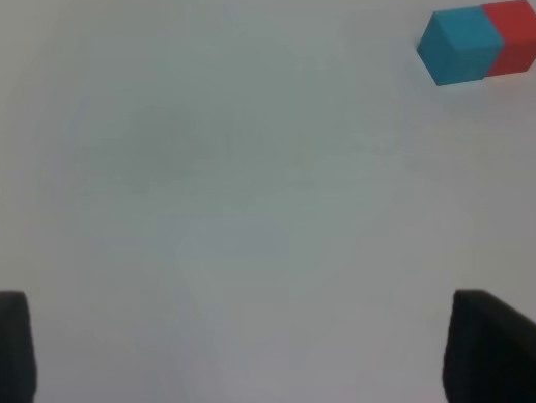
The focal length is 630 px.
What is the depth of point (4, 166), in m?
0.386
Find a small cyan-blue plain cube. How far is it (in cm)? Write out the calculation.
Position in the image: (461, 44)
Endpoints: (456, 10), (465, 81)
Size in pixels = √((465 - 456)² + (81 - 10)²) = 72 px
Physical size ≈ 5.2 cm
Distance from the camera = focal length × physical size / size in pixels = 630 × 5.2 / 72 = 45.5 cm
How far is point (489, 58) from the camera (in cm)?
45.8
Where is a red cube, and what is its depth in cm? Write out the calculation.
Position in the image: (516, 21)
Endpoints: (512, 1), (521, 71)
Size in pixels = √((521 - 512)² + (71 - 1)²) = 71 px
Physical size ≈ 5.2 cm
Distance from the camera = focal length × physical size / size in pixels = 630 × 5.2 / 71 = 46.1 cm
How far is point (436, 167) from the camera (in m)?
0.423
